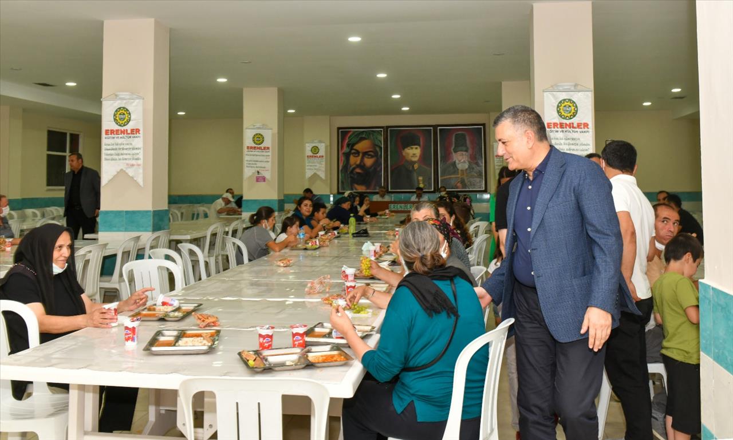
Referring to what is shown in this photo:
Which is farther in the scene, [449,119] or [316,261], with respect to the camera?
[449,119]

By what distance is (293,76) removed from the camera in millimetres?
9398

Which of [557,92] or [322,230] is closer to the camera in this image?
[557,92]

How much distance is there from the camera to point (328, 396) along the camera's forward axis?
160cm

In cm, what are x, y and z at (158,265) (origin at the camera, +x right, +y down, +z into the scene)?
(-127, 28, 371)

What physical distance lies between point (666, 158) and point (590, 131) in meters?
9.00

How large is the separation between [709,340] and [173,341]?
5.55 ft

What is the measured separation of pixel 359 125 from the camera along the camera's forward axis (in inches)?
572

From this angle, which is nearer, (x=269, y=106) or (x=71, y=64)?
(x=71, y=64)

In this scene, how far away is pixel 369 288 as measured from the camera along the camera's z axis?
9.52ft

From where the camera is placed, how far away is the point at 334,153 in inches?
577

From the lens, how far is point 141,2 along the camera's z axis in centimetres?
577

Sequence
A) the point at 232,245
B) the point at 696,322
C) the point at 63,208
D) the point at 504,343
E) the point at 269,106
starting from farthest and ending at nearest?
the point at 63,208
the point at 269,106
the point at 232,245
the point at 696,322
the point at 504,343

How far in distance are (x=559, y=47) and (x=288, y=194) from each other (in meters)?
9.76

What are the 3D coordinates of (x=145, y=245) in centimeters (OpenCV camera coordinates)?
(-207, 24, 569)

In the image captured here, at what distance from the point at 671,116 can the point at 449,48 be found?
26.8 feet

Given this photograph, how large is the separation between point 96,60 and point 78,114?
177 inches

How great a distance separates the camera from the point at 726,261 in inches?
62.2

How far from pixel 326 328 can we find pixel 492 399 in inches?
26.1

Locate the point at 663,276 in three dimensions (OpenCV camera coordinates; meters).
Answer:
(1.44, 0.27, 2.93)

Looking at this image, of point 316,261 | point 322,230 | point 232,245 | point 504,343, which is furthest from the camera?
point 322,230

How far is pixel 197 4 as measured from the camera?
5.84 metres

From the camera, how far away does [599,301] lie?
203 cm
